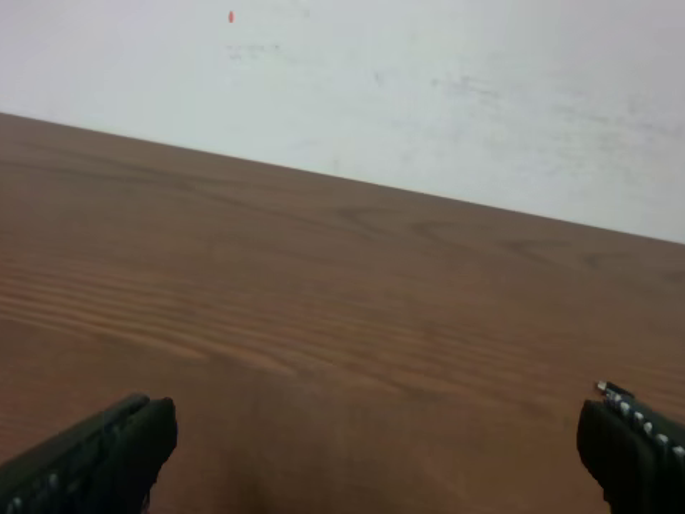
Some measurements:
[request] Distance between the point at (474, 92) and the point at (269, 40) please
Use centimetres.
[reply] roughly 24.0 cm
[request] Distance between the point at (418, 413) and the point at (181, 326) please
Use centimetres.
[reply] roughly 17.9 cm
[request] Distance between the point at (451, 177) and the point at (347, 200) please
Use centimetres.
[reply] roughly 13.9 cm
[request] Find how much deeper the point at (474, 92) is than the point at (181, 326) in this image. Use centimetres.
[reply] The point at (474, 92) is 18.0 cm farther back.
